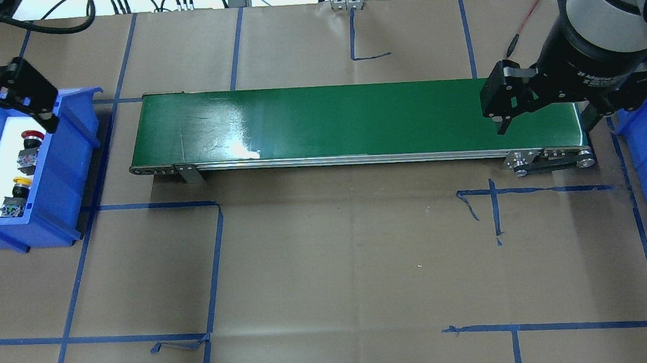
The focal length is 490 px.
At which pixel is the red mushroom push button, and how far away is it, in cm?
(32, 139), 90.0 cm
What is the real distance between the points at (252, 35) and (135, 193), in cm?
41.9
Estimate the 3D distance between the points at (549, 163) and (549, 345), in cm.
30.3
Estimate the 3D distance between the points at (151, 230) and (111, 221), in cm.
8.0
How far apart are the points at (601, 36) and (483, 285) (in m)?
0.52
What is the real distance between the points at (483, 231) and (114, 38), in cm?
89.1
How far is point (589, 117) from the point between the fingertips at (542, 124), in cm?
4.6
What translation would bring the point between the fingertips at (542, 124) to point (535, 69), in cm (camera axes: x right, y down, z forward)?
-4.2, -3.7, -8.7
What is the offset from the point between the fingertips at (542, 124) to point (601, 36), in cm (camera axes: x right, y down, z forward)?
-3.2, -3.3, -18.4
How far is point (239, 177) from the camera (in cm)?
91.4
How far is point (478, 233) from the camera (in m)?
0.84
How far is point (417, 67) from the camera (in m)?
1.00
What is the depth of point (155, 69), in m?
1.04
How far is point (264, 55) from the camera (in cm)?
103.3
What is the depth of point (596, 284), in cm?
79.8
